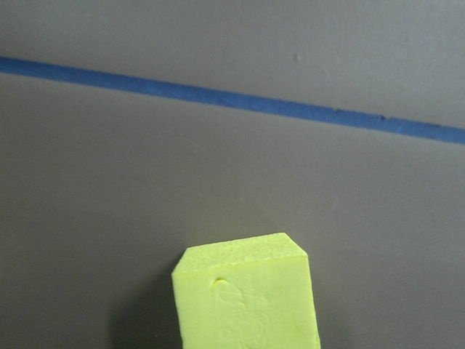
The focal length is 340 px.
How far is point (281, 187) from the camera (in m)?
0.207
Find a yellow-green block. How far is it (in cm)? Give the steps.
Location: (243, 291)
Edges: (177, 307), (311, 289)
Span in the image = √((311 - 177)² + (307 - 289)²) = 135 px
True span ≈ 5.8 cm
Distance from the camera = focal length × true span / span in the image = 340 × 5.8 / 135 = 14.6 cm
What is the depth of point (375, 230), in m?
0.208
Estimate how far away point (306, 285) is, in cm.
14.5
